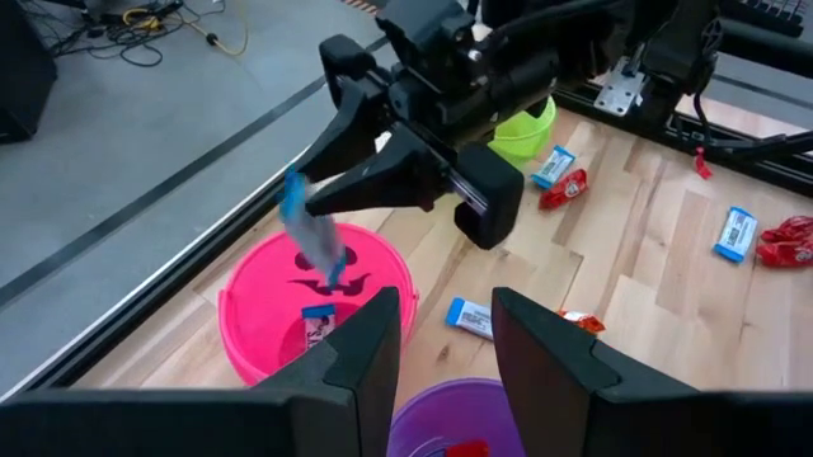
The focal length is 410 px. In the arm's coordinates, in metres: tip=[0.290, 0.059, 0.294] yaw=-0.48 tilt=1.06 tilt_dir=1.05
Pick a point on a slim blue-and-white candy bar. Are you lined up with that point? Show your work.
Slim blue-and-white candy bar: at (308, 229)
Where the gripper would land if lowered straight down: below the picture
Gap right in the picture ≈ -0.068 m
Gap up in the picture ≈ 0.116 m
Picture right, in the arm's axes = (cos(yaw), sin(yaw)) = (cos(-0.48), sin(-0.48)) = (0.887, -0.462)
Picture up, in the arm's axes = (-sin(yaw), cos(yaw)) = (0.462, 0.887)
Move = gap right · picture right + gap up · picture up = -0.068 · (0.887, -0.462) + 0.116 · (0.462, 0.887) = (-0.007, 0.134) m
Target = tip + move = (0.290, 0.059) + (-0.007, 0.134) = (0.283, 0.193) m
Length of the move = √((-0.007)² + 0.134²) = 0.134 m
Lined up (within 0.02 m)? 0.134 ≥ 0.02, so no
